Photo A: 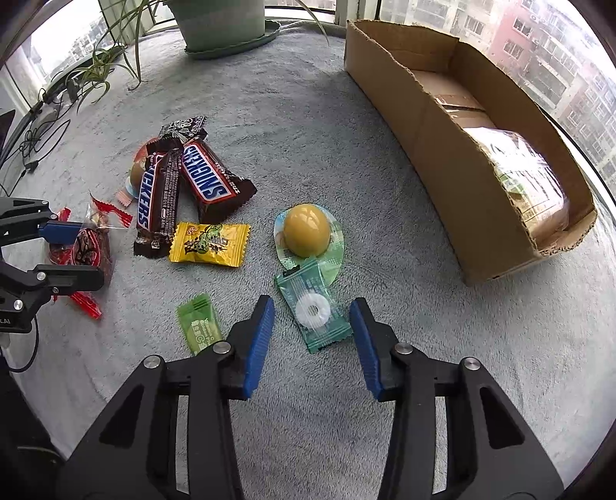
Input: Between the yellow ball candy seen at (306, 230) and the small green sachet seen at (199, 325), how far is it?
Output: ~8.0 centimetres
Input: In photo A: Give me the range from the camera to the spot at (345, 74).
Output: ~20.3 centimetres
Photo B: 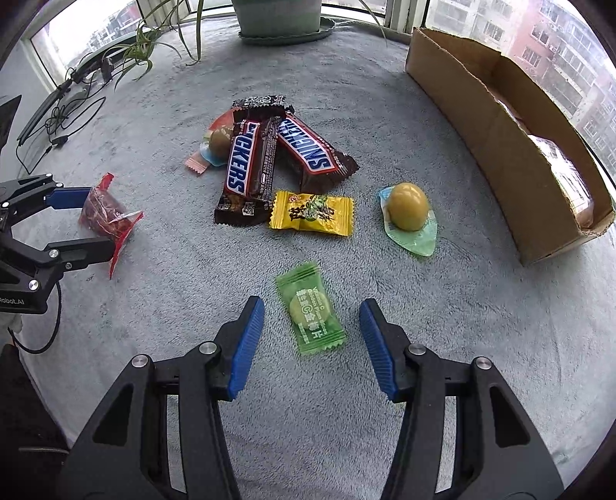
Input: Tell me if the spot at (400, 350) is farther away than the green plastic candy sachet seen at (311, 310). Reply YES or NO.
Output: NO
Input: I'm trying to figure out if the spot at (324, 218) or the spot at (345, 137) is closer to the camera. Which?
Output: The spot at (324, 218)
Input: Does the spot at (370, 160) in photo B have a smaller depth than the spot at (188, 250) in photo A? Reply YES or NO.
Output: NO
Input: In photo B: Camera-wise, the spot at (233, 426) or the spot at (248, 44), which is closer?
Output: The spot at (233, 426)
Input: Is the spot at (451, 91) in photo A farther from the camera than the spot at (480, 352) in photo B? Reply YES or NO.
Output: YES
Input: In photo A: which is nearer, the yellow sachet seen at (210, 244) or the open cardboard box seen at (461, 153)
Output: The open cardboard box
